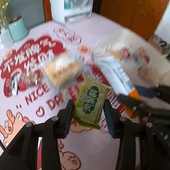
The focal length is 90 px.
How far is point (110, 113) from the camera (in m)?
0.084
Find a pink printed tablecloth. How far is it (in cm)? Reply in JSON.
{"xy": [15, 93], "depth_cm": 22.9}
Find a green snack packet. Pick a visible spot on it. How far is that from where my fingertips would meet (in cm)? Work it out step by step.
Where the fingertips would meet: pixel (87, 102), depth ≈ 13.1 cm
Green snack packet: pixel (91, 101), depth ≈ 10.7 cm
Ahead = object depth − fingertip depth = 10.7 − 13.1 = -2.4 cm
Right of the fingertips ≈ 0.6 cm
Down from the fingertips ≈ -0.8 cm
Distance = √(ahead² + right² + down²) = √((-2.4)² + 0.6² + (-0.8)²) = 2.6 cm
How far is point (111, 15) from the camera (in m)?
1.646
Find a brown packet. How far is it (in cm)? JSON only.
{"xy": [29, 79], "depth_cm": 24.3}
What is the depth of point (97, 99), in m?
0.107
